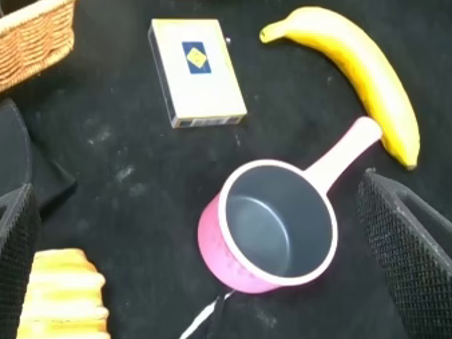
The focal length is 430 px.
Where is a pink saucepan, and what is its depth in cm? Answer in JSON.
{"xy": [268, 227], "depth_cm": 33.9}
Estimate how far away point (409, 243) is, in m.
0.093
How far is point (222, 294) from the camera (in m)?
0.313
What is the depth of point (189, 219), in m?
0.326
